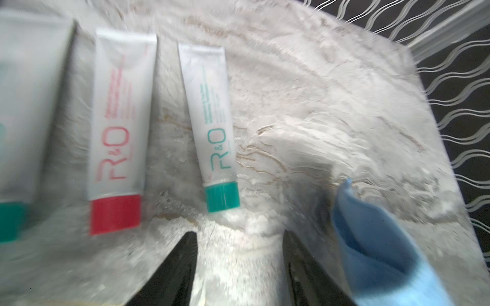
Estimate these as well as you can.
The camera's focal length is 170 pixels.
If this shot were printed on clear film and looked at from the back, would the red tube seen at (119, 127) appear on the left or right of the teal tube seen at (209, 119)?
Right
Looking at this photo, which side of the red tube seen at (119, 127) holds the teal tube seen at (209, 119), left or right?
Right
